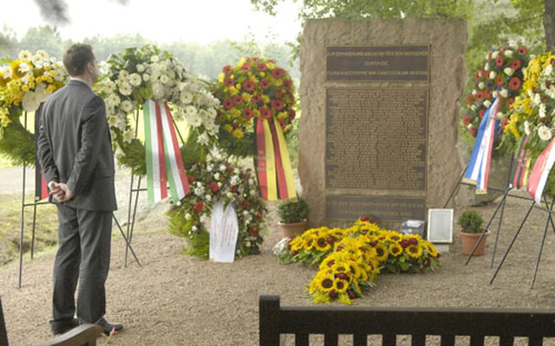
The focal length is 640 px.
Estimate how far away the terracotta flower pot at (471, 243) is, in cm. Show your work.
Edges: (459, 234), (489, 234)
True size ≈ 31.6 cm
Apparent size = 489 − 459 = 30 px
Depth = focal length × true size ÷ apparent size = 640 × 31.6 ÷ 30 = 674.1 cm
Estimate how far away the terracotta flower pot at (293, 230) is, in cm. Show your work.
Edges: (278, 226), (308, 225)
True size ≈ 33.2 cm
Apparent size = √((308 − 278)² + (226 − 225)²) = 30 px
Depth = focal length × true size ÷ apparent size = 640 × 33.2 ÷ 30 = 708.3 cm
